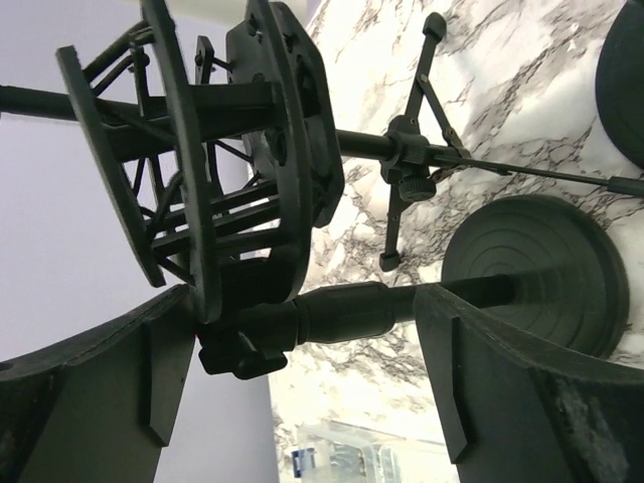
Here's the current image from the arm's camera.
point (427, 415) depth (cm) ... 30.7
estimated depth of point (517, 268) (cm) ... 22.3
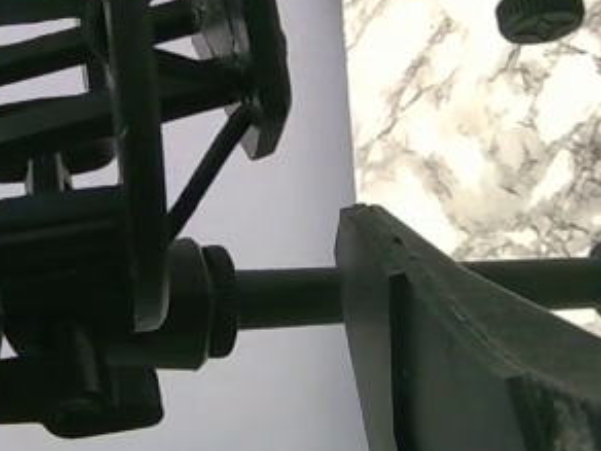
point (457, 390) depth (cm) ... 9.0
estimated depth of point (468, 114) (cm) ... 51.6
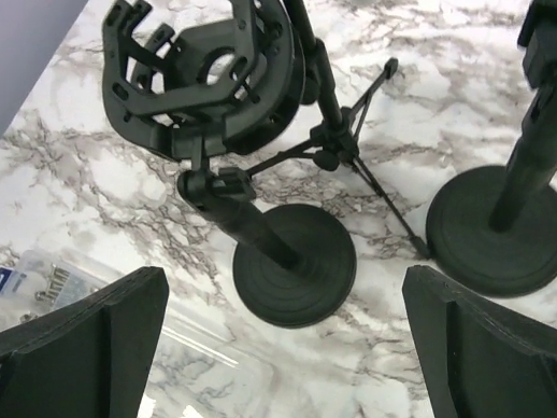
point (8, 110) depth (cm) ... 58.7
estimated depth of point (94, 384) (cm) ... 9.8
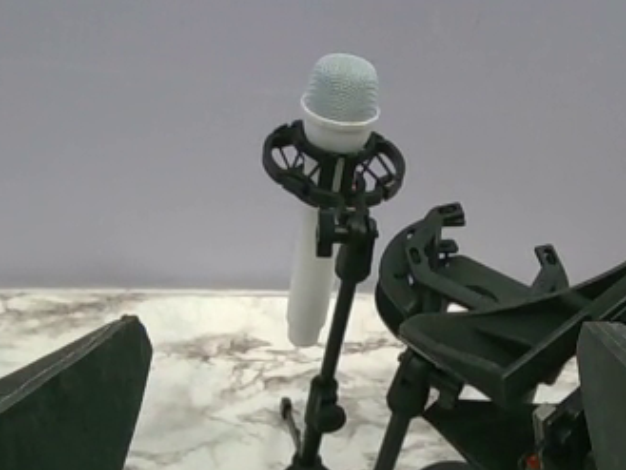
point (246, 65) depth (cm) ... 67.2
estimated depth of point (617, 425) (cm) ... 11.8
